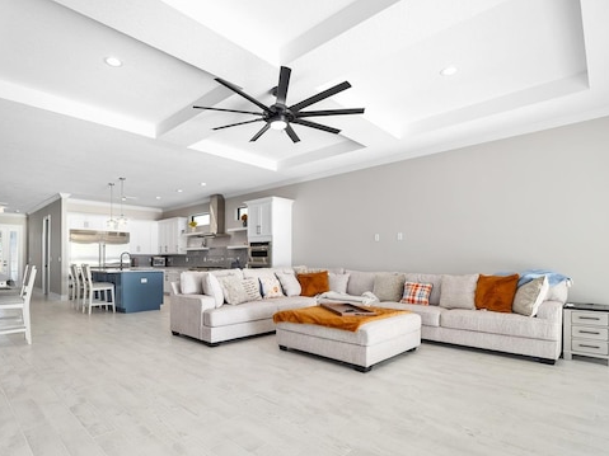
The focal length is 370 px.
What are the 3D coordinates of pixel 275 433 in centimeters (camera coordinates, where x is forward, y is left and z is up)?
(219, 18, -125)

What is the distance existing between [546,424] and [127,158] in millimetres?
5716

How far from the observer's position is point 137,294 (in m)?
6.73

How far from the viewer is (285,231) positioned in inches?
298

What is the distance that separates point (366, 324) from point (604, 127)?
351 cm

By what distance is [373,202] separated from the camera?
21.0 feet

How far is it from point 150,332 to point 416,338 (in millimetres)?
3455

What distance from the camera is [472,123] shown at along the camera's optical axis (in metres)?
4.70

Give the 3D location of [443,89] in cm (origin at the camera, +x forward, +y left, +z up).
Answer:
(412, -144, 146)

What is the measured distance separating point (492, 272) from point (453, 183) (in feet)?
4.37

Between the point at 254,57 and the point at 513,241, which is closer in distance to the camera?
the point at 254,57

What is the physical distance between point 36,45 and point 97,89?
0.79 metres

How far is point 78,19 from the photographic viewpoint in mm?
2526

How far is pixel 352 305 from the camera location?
4.12 m

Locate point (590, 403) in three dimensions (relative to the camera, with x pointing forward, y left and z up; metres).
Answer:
(2.87, -2.06, -1.28)

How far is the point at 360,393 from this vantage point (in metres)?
2.90

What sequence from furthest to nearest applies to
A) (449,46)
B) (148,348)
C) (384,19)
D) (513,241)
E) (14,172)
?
(14,172) > (513,241) > (148,348) > (449,46) > (384,19)

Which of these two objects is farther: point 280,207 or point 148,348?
point 280,207

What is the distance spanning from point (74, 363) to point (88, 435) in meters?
1.67

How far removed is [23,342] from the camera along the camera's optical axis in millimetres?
4192

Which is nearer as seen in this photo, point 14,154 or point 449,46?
point 449,46

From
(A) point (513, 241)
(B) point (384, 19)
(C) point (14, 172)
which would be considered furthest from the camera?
(C) point (14, 172)

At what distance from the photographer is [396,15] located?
2535 millimetres
